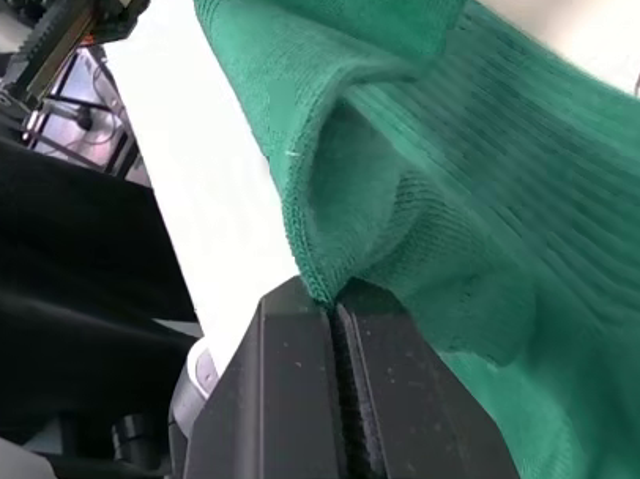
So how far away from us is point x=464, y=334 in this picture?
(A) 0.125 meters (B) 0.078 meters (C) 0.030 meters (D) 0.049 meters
A
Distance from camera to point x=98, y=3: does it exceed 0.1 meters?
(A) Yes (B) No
A
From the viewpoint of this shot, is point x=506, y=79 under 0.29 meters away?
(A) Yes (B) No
A
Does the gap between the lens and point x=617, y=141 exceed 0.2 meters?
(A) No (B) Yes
A
